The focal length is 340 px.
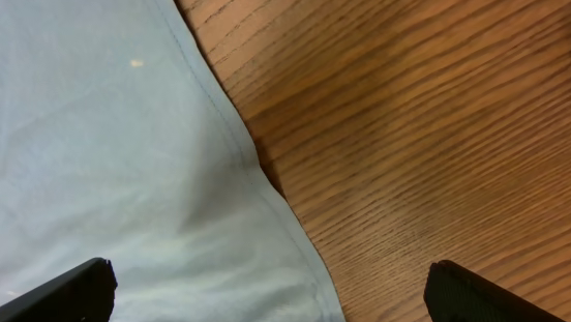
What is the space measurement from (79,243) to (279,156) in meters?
0.147

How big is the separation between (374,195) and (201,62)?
0.129 metres

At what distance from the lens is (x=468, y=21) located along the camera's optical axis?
0.586ft

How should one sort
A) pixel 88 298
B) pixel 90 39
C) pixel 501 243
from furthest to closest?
pixel 501 243 → pixel 90 39 → pixel 88 298

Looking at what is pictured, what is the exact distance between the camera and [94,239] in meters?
0.217

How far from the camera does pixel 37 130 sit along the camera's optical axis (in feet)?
0.634

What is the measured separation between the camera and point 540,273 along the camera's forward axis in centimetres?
22.8

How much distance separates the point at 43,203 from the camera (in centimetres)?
20.8

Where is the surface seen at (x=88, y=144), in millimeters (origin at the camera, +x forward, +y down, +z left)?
(197, -10, 119)

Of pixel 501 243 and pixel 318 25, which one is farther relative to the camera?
pixel 501 243

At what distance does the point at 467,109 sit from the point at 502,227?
0.082 meters

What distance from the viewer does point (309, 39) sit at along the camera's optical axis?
0.180 metres

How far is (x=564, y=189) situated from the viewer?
0.210 metres

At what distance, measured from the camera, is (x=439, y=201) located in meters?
0.211

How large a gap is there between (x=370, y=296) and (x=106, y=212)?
185 mm

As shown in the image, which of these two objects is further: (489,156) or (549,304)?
(549,304)

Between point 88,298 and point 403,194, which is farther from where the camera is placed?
point 403,194

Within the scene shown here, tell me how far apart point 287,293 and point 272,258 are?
1.17 inches

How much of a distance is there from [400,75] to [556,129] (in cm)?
9.7

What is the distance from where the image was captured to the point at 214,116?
192mm

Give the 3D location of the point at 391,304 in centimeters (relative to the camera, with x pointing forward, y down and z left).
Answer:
(23.5, 9.9, -7.3)

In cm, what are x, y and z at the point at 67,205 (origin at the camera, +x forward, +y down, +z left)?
(20.9, 2.9, 14.0)

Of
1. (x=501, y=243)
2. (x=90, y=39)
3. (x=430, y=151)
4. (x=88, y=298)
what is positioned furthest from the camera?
(x=501, y=243)
